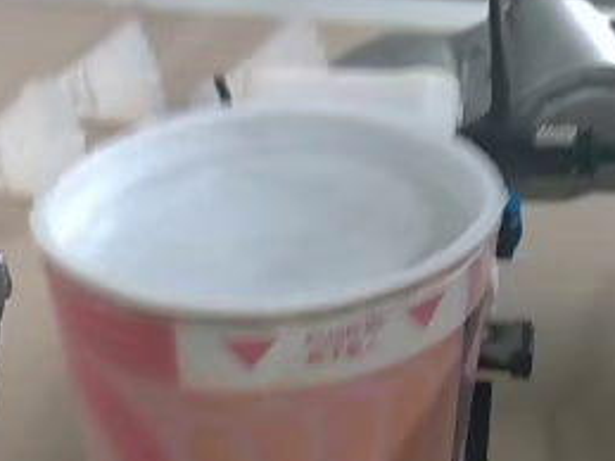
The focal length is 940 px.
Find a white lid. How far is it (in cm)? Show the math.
Position in the image: (248, 212)
Edges: (34, 211), (499, 211)
Size in the image = 499 − 34 = 465 px
Real size ≈ 7.0 cm
Depth = focal length × real size / size in the image = 940 × 7.0 / 465 = 14.2 cm
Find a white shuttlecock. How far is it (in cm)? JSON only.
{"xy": [27, 143], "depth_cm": 42.6}
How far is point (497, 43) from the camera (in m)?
0.295
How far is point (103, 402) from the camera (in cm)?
13.2
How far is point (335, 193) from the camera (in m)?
0.153
